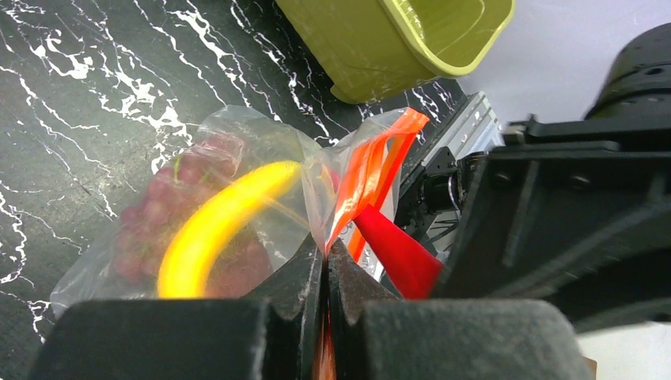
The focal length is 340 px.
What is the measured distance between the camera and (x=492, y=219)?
150mm

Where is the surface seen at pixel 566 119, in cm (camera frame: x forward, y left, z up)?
(63.4, -44.3, 13.9)

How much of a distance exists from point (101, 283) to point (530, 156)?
0.335 meters

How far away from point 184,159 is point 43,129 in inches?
4.51

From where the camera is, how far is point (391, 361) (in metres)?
0.030

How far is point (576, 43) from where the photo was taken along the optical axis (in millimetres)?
551

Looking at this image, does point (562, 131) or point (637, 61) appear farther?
point (637, 61)

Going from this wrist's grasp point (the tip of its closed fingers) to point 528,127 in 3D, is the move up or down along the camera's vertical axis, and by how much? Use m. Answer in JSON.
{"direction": "up", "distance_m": 0.049}

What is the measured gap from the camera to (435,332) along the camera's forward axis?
0.104 ft

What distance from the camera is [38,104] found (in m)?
0.286

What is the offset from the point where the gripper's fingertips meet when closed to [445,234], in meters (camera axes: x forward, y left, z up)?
(0.419, -0.195, -0.050)

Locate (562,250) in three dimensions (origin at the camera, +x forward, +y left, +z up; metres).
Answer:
(0.124, -0.085, -0.021)

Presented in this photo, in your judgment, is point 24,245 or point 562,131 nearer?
point 562,131

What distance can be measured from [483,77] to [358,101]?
35.8 cm

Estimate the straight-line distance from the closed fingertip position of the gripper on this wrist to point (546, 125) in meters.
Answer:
0.113

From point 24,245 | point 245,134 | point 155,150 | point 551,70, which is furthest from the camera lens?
point 551,70

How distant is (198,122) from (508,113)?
24.05 inches

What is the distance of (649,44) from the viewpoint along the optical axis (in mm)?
179

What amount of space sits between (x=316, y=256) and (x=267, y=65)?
365mm

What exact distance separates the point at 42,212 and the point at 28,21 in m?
0.164

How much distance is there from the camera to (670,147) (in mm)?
125

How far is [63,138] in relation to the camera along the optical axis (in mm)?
293

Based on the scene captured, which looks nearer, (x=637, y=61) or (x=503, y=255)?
(x=503, y=255)

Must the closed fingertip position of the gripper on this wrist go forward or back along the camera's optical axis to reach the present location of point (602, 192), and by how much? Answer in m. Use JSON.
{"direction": "back", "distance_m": 0.020}

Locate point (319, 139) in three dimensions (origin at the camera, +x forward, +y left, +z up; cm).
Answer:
(45.2, 1.3, 7.0)

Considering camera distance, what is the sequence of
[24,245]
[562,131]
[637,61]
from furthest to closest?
1. [24,245]
2. [637,61]
3. [562,131]

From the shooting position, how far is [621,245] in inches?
4.50
